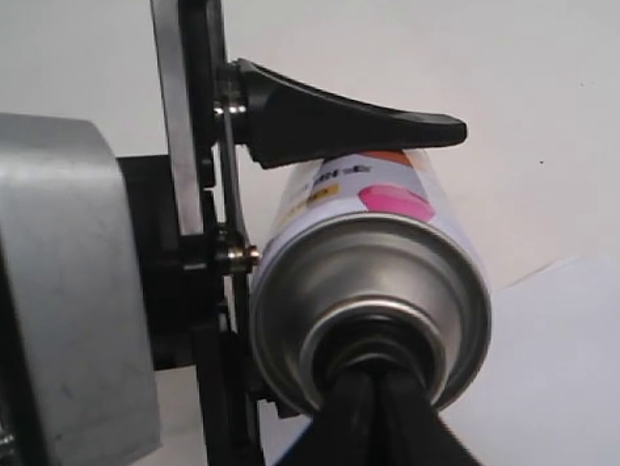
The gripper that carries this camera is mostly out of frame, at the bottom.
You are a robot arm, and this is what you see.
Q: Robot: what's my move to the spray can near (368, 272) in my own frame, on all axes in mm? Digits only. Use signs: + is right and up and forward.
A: [0, 23, 36]
